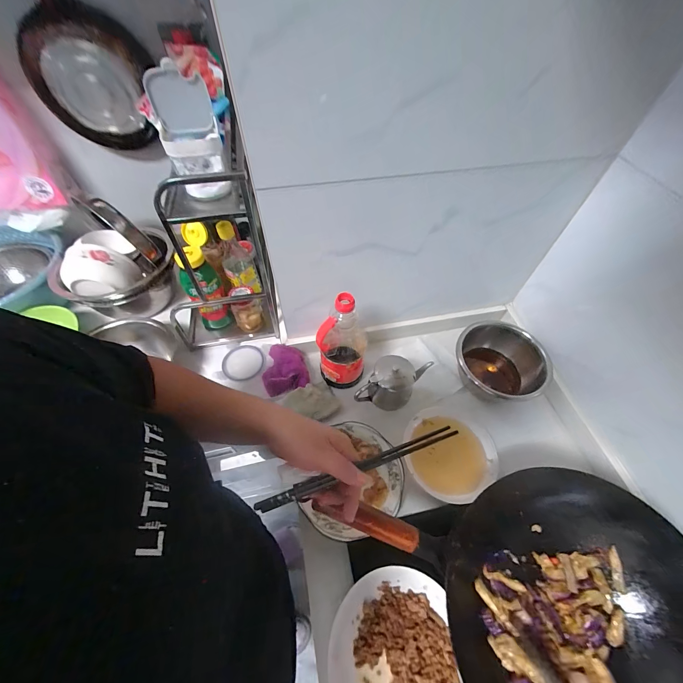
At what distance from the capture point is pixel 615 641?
40.7 cm

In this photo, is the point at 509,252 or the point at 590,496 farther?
the point at 509,252

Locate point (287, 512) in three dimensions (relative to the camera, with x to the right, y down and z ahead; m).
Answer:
(-0.220, 0.696, 1.227)

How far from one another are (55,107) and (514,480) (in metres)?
1.14

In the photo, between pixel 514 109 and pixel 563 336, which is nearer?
pixel 514 109

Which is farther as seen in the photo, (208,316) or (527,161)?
(208,316)

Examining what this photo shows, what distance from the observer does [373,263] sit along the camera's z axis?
0.57 m

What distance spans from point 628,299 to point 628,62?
0.38m

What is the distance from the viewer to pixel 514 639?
1.319 ft

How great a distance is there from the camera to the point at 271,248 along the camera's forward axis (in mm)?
536

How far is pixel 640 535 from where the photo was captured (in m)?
0.42

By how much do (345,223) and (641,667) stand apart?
2.385ft

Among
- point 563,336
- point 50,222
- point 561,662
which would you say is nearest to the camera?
point 561,662

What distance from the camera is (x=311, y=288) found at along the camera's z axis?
2.022 feet

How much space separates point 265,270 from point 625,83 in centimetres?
60.9

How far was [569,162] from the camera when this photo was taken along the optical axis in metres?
0.48

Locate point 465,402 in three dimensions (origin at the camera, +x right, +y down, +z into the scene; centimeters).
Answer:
(27.8, 13.7, 67.4)

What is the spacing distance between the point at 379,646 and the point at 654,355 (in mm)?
683

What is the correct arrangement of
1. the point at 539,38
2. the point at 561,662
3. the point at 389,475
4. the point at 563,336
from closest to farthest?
the point at 539,38, the point at 561,662, the point at 389,475, the point at 563,336

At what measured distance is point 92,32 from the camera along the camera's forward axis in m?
0.55

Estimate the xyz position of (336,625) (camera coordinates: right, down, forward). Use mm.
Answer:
(-7, 414, 439)

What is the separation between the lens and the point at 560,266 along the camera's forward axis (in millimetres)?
623

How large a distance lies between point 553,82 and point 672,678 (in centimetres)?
75.2
